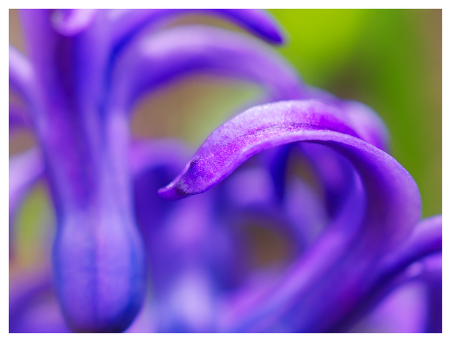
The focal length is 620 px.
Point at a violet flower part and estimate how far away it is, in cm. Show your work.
Location: (86, 185)
Edge pixels: (44, 10), (111, 328)
Apparent size = √((111 - 44)² + (328 - 10)²) = 325 px
Physical size ≈ 2.3 cm
Distance from the camera = focal length · physical size / apparent size = 620 · 2.3 / 325 = 4.4 cm
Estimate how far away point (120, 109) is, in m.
0.05
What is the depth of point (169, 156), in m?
0.06
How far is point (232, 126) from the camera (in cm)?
3.8
